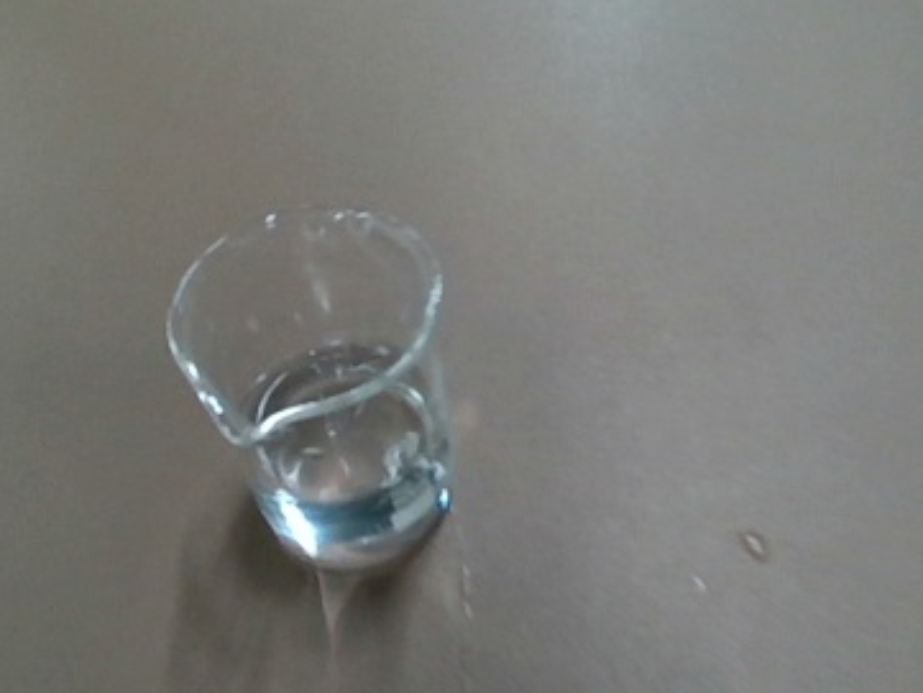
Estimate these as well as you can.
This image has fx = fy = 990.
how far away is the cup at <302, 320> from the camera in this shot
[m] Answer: 0.24
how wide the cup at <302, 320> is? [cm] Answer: 5
